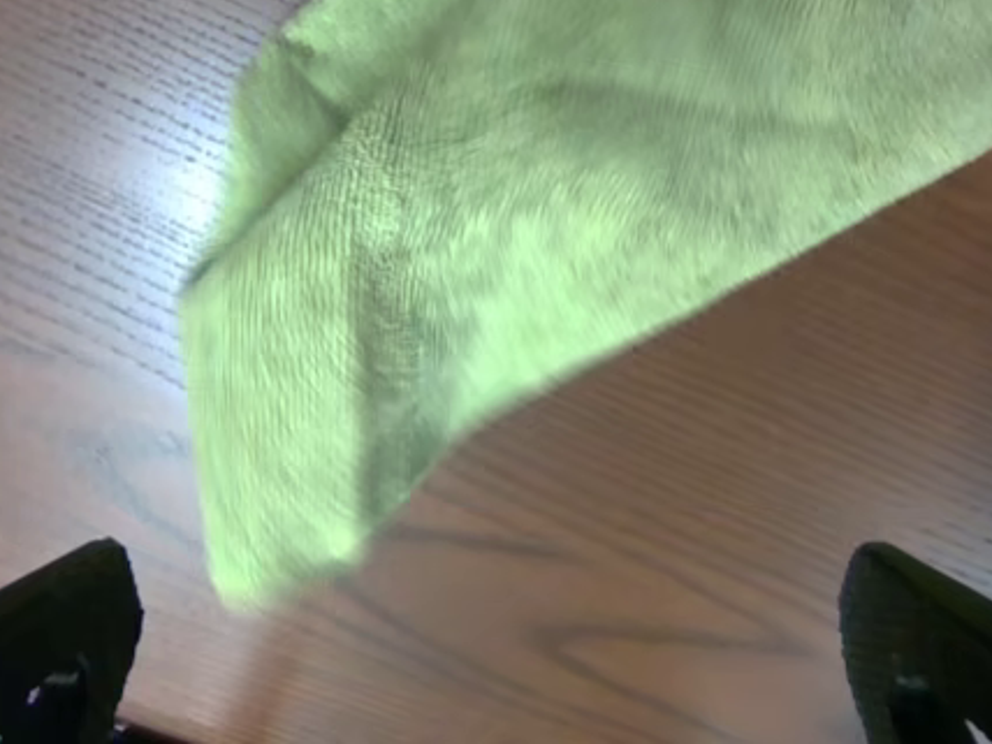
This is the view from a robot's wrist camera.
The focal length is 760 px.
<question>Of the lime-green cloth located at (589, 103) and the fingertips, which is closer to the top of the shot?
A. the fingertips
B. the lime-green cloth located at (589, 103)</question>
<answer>B</answer>
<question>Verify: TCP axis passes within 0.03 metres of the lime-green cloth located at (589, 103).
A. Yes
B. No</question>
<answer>B</answer>
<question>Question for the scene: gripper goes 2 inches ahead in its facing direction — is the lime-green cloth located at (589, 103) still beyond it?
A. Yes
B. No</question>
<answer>A</answer>
